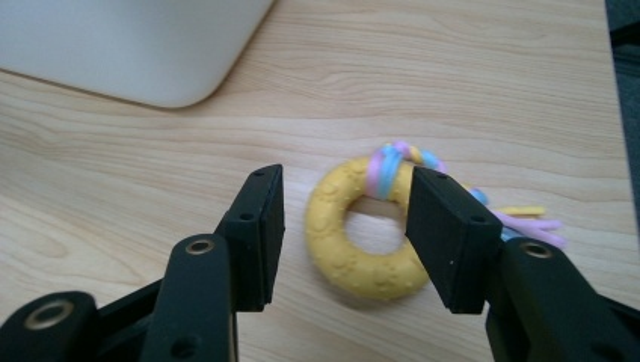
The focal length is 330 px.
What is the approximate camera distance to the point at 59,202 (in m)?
0.187

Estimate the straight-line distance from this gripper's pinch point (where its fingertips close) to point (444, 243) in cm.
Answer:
4.0

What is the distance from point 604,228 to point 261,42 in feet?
0.766

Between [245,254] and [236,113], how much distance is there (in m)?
0.150

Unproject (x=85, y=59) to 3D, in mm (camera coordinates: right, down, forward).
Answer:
(-131, -68, 183)

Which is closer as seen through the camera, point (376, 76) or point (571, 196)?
point (571, 196)

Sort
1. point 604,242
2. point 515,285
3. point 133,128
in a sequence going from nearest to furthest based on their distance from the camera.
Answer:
point 515,285 → point 604,242 → point 133,128

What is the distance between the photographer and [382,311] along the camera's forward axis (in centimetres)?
14.9

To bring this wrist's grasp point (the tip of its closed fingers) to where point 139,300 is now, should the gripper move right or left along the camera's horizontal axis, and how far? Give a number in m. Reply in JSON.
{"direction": "left", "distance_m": 0.045}

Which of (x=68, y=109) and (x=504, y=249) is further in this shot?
(x=68, y=109)

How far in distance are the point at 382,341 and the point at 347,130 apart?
0.115 metres

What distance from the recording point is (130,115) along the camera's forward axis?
214mm

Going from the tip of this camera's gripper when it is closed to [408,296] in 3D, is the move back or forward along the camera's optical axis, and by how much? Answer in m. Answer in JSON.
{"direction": "forward", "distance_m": 0.039}

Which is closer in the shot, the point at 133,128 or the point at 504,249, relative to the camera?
the point at 504,249

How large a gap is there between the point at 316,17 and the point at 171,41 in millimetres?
121

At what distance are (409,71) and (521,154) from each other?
0.086 meters

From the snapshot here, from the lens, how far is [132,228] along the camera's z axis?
6.94 inches

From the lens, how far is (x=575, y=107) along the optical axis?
0.196 meters

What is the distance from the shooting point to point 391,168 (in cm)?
15.5

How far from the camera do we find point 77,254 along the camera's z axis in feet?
0.562

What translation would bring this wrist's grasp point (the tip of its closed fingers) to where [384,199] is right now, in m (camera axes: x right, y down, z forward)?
(0.024, 0.003, 0.053)

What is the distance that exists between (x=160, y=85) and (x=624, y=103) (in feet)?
4.172

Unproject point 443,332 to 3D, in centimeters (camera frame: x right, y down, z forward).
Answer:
(5.4, 6.7, 14.3)

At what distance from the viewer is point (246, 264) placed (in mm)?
76

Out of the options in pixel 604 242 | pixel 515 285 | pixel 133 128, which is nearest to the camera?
pixel 515 285

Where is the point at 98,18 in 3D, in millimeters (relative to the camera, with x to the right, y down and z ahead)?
(-103, -76, 152)

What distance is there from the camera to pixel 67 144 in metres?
0.206
